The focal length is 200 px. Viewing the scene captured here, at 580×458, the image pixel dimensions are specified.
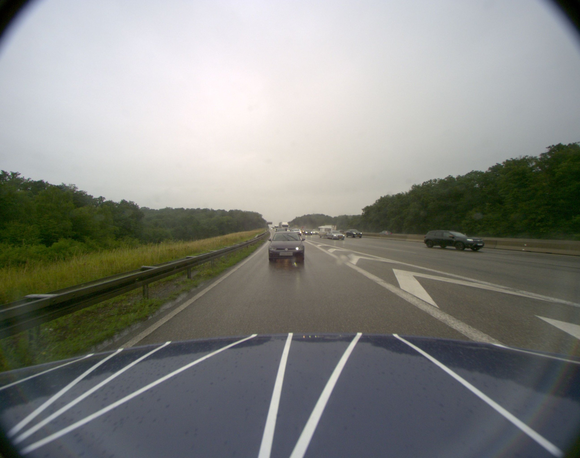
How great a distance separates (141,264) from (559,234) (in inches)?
2813

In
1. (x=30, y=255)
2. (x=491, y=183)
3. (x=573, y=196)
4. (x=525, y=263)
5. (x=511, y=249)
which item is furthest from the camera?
(x=491, y=183)

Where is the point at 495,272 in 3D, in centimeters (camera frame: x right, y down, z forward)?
(812, 162, 807)

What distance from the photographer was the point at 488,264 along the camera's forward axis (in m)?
9.79

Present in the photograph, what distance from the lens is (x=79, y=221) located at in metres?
37.9

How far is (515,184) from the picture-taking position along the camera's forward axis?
53139 mm

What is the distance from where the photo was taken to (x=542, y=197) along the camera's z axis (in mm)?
47527

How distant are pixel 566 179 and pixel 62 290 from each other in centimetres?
8040

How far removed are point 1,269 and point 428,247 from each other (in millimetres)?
27770

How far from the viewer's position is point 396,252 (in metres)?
14.7

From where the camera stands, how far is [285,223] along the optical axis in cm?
7414

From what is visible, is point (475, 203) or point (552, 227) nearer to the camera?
point (552, 227)

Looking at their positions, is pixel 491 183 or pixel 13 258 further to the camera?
pixel 491 183

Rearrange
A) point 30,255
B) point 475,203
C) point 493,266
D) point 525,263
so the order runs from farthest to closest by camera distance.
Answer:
point 475,203 > point 30,255 > point 525,263 > point 493,266

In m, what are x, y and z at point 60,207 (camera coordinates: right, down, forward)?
(-39.71, -4.08, 35.04)

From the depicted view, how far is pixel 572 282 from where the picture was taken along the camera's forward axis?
6593 mm

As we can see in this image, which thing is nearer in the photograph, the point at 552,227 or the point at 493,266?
the point at 493,266

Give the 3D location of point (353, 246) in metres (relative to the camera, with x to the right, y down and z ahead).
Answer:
(5.66, 1.41, 18.46)

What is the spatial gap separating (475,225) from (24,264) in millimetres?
83066

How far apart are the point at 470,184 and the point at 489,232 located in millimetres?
20054

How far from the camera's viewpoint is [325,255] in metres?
12.6

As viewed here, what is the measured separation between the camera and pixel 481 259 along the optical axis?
11.4 metres

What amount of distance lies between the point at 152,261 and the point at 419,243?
21.9 m
